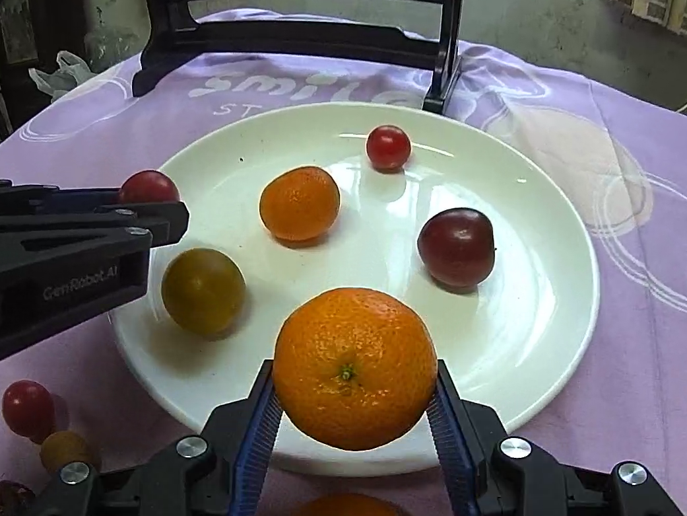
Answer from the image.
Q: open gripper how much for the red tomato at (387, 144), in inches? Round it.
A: Probably around 1 inch.
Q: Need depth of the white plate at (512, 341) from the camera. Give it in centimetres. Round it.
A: Depth: 18 centimetres.
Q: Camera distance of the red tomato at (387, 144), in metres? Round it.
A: About 0.26 metres from the camera.
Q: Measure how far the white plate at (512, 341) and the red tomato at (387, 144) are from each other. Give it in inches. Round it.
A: 6 inches or so.
